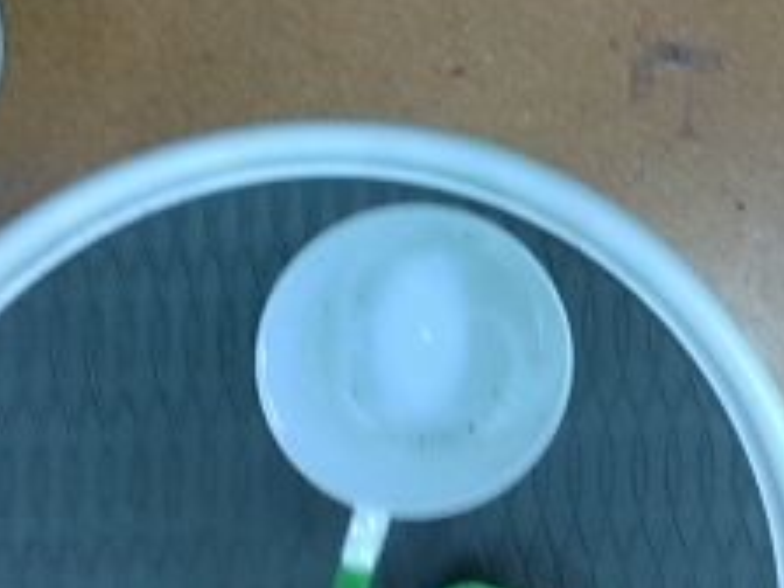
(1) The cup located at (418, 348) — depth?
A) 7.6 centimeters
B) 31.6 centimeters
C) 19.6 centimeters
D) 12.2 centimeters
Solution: B)
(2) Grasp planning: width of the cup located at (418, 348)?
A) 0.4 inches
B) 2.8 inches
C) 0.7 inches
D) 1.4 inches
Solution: B)
